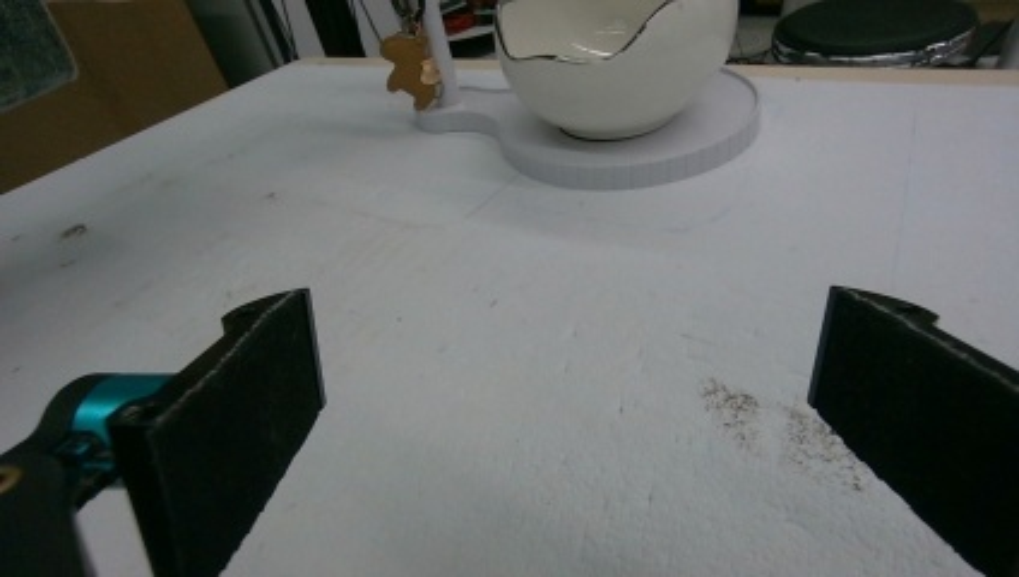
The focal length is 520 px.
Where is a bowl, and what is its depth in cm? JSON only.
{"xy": [609, 63], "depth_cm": 25.8}
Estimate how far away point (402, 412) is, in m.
0.200
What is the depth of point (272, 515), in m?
0.176
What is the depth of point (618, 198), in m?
0.287
